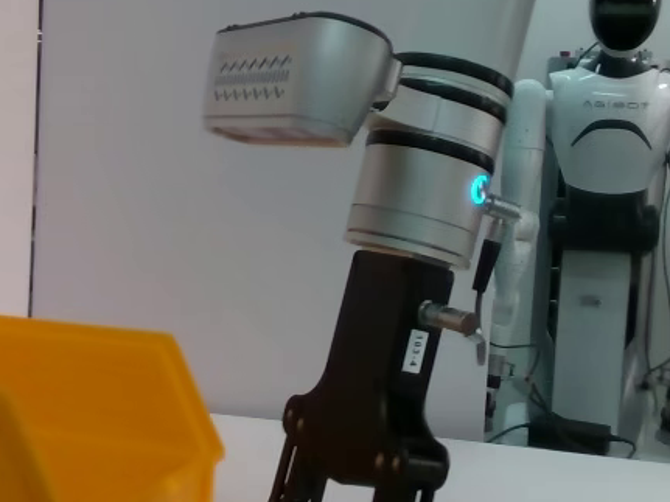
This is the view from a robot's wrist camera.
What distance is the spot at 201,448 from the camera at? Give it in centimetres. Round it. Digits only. 50
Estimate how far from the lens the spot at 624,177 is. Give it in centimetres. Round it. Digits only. 220
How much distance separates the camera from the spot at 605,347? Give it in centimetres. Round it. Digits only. 243
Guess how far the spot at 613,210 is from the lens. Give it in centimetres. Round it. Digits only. 226
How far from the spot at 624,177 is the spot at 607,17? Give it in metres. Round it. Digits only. 0.38
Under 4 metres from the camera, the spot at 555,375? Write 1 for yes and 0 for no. 1
